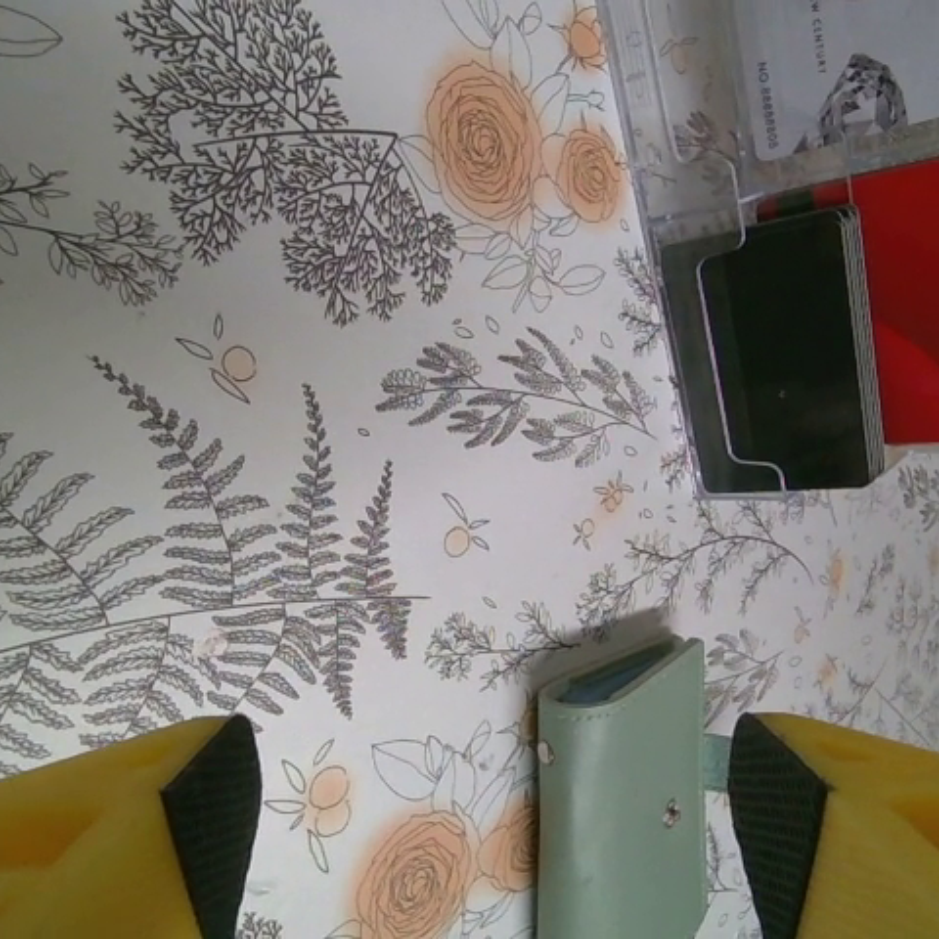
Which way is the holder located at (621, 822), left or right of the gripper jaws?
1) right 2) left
1
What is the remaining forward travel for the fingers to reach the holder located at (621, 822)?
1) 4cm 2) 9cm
2
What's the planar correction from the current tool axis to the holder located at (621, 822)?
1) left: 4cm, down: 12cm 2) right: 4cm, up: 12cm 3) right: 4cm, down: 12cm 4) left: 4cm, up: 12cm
3
